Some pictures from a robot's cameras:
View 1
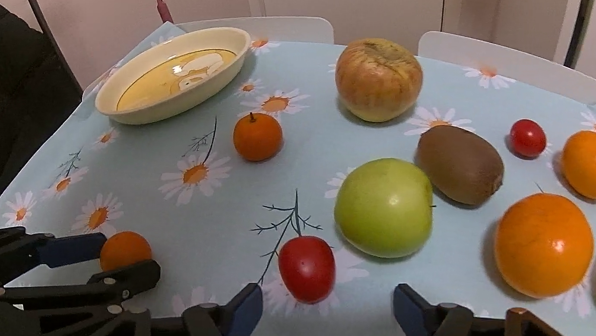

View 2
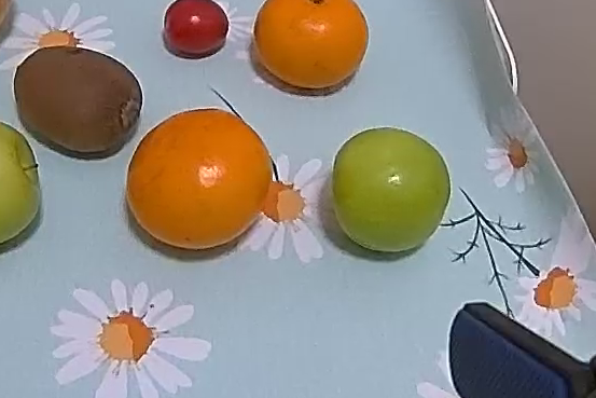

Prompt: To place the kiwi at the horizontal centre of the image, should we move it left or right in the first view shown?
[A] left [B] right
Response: A

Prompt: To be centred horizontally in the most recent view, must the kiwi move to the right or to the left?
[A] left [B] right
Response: B

